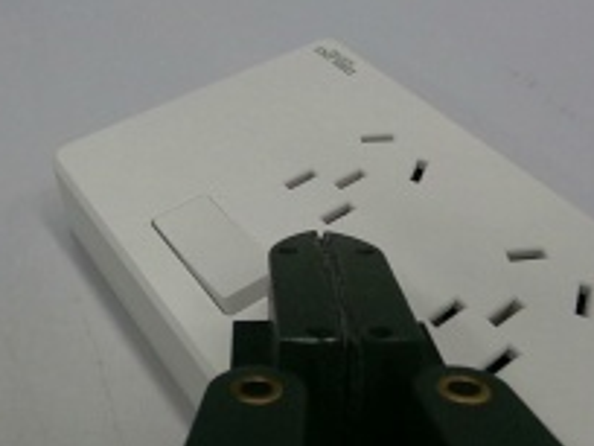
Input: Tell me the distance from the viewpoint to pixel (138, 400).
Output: 12.7 cm
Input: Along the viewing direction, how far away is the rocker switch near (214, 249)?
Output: 12.4 cm
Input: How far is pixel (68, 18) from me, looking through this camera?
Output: 22.7 cm
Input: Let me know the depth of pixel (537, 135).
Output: 19.0 cm
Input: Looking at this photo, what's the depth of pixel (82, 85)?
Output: 19.9 cm
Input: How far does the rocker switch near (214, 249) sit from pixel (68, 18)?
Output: 14.6 cm
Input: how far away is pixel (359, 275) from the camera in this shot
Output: 9.0 cm
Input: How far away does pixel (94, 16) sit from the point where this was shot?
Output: 22.8 cm
